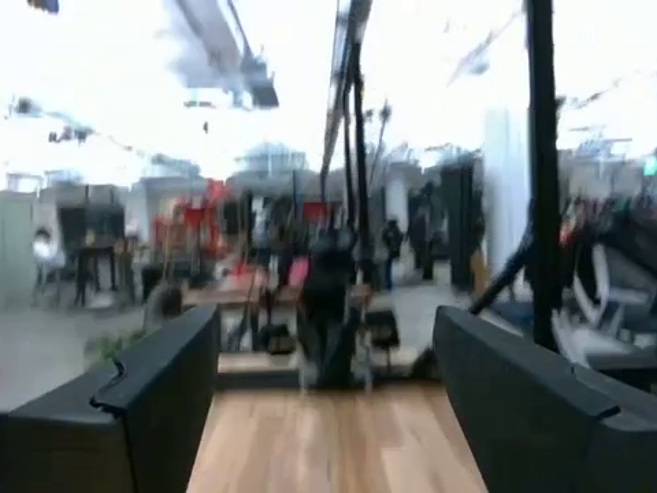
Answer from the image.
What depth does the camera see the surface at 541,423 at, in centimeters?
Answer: 7
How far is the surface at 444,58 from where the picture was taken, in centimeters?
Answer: 364
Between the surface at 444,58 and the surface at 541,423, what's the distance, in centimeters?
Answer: 399
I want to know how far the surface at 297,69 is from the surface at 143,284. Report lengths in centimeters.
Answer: 236
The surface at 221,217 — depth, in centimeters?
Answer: 399
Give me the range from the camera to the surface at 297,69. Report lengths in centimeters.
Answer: 360
